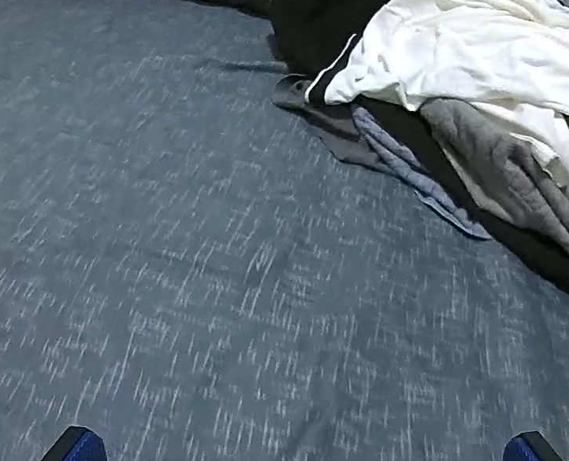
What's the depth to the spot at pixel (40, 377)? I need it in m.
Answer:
0.197 m
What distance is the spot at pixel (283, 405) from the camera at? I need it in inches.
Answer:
8.4 in
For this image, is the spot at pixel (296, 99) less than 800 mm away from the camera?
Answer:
yes
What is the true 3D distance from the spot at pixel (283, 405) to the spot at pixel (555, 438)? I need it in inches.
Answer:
6.2 in
